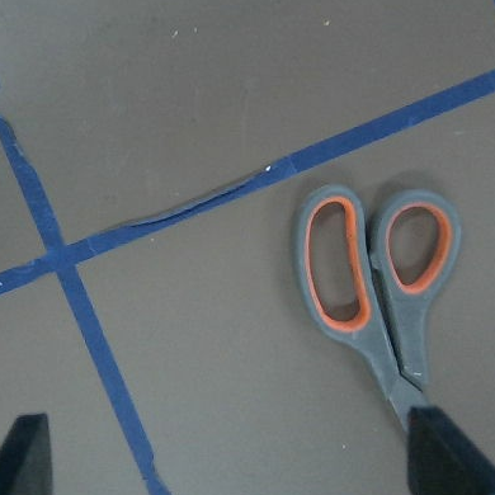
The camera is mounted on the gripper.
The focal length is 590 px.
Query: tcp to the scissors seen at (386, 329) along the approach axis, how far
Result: roughly 118 mm
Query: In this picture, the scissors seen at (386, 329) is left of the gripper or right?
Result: right
